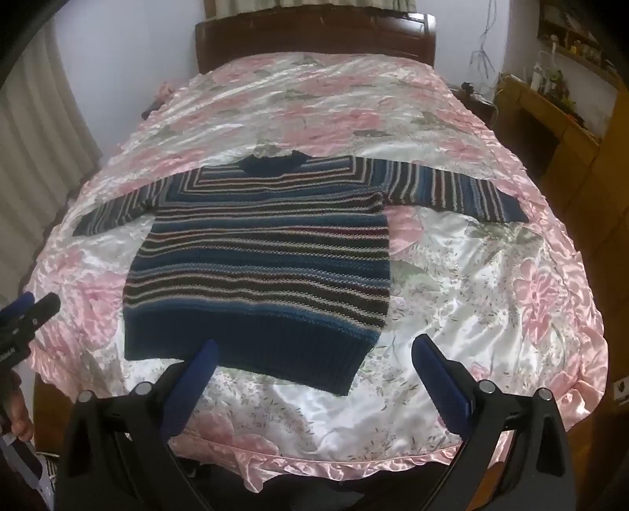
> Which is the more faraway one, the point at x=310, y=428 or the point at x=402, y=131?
The point at x=402, y=131 is further.
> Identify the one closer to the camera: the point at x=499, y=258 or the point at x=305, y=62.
The point at x=499, y=258 is closer to the camera.
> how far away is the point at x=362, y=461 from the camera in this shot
The camera is 24.7 centimeters from the point at x=362, y=461.
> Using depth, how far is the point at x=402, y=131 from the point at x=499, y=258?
It's about 51.1 centimeters.
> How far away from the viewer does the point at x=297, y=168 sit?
Its depth is about 57.4 centimeters.
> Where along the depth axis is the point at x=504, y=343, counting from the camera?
The camera is 28.0 centimeters from the point at x=504, y=343.
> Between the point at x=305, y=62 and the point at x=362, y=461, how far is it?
Looks like 170.6 centimeters.
